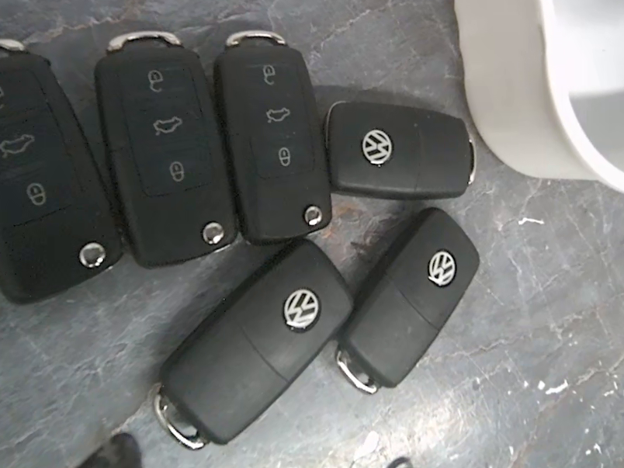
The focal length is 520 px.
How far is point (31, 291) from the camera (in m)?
0.14
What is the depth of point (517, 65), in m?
0.19
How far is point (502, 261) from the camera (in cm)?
23.7
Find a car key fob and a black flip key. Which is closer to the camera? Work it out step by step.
Car key fob: at (3, 123), depth ≈ 14.1 cm
Black flip key: at (422, 275), depth ≈ 19.8 cm
Comparison: 14.1 < 19.8
Closer to the camera: car key fob
